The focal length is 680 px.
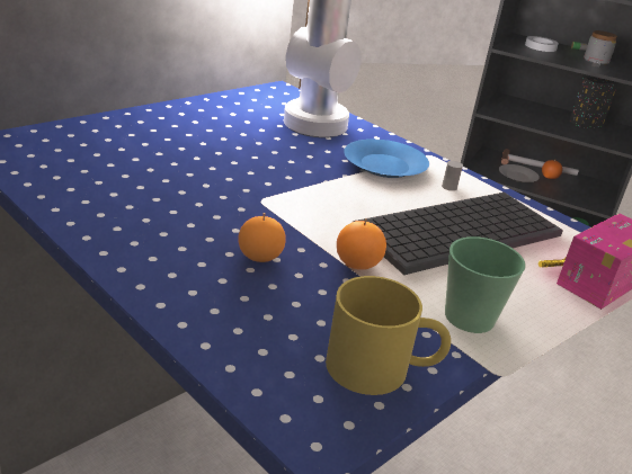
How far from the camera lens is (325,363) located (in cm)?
72.9

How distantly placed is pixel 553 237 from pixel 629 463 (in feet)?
3.366

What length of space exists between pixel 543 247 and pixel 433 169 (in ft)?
0.886

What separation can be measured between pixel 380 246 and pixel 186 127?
52.6cm

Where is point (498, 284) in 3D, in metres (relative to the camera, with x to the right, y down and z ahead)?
(0.203, 0.053, 0.755)

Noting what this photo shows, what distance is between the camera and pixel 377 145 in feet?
4.032

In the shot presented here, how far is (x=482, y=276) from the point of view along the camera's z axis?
75.0cm

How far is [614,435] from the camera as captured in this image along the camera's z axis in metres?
1.824

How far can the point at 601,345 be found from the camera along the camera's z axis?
2165mm

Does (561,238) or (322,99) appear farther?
(322,99)

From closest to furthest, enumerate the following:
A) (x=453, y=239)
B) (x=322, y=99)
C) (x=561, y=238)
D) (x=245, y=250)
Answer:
(x=245, y=250) < (x=453, y=239) < (x=561, y=238) < (x=322, y=99)

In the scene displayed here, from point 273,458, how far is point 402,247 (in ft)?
1.288

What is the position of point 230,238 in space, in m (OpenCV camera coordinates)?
(-0.116, 0.002, 0.925)

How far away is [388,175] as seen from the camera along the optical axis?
1133 millimetres

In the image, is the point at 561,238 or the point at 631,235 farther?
the point at 561,238

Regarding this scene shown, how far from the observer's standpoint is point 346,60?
3.986 feet

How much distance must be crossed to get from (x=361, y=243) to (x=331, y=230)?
124 millimetres

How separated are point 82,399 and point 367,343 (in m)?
1.078

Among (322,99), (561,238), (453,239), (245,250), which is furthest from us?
(322,99)

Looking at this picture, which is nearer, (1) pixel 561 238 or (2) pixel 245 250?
(2) pixel 245 250

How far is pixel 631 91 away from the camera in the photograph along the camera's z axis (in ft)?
8.221

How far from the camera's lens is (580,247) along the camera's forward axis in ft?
2.878

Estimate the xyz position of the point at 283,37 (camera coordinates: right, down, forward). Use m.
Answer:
(-0.070, -0.428, 1.467)
